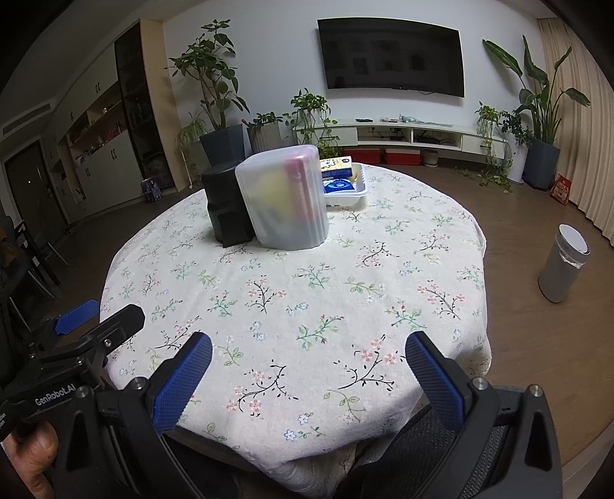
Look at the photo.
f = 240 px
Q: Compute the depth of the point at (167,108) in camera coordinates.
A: 176cm
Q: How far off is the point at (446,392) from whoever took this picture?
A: 6cm
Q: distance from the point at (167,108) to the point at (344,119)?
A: 188cm
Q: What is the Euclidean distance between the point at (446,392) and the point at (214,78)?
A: 253cm
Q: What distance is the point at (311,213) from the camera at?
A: 29cm
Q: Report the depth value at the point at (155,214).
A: 188cm
